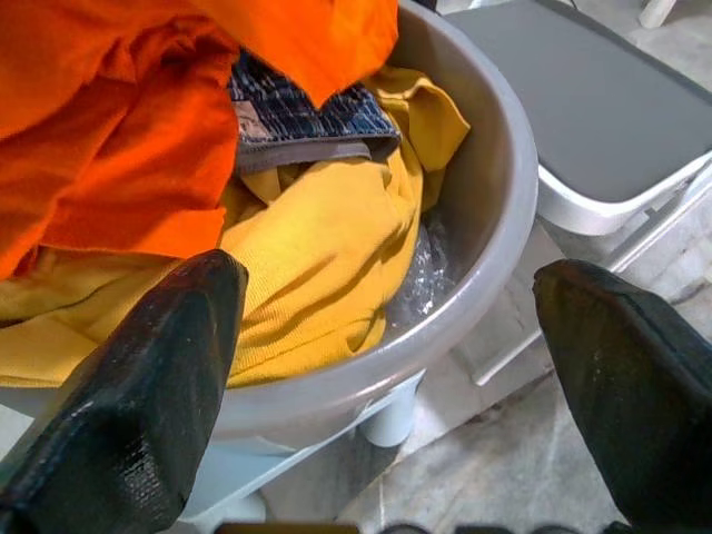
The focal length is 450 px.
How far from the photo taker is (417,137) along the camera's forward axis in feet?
1.047

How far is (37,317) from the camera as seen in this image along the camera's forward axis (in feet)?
0.507

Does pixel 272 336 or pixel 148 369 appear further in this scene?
pixel 272 336

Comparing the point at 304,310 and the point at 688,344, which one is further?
the point at 304,310

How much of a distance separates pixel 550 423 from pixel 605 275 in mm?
810

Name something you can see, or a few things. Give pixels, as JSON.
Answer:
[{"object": "basin", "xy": [491, 211]}]

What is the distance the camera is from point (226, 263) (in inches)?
3.75

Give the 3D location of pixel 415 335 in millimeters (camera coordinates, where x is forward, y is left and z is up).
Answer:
(175, -23, -28)

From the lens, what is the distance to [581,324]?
85 millimetres

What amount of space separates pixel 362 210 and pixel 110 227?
0.396ft

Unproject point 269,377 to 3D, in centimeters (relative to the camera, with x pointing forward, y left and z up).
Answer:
(17.2, 3.3, -4.4)

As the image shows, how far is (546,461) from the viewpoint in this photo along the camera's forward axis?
0.753m

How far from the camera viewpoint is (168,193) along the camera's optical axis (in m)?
0.166

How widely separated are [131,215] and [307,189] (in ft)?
0.279

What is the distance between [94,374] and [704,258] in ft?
4.094

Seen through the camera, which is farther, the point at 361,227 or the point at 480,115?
the point at 480,115

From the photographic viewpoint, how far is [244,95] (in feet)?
0.766

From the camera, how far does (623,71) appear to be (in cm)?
63.1
